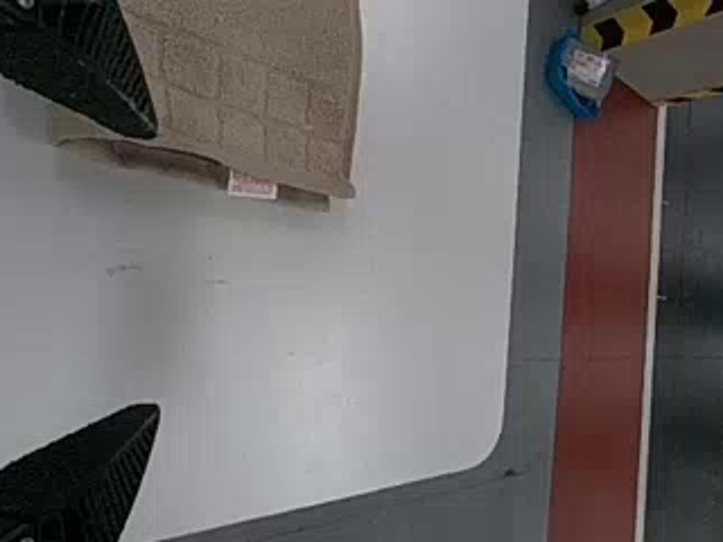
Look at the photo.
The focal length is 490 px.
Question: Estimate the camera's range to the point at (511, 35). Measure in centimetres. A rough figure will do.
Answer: 43

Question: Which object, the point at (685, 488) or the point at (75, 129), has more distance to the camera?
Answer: point at (685, 488)

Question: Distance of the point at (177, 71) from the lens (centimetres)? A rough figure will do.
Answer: 25

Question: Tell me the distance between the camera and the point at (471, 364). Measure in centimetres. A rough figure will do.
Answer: 40

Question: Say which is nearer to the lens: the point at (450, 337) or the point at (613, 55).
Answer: point at (450, 337)

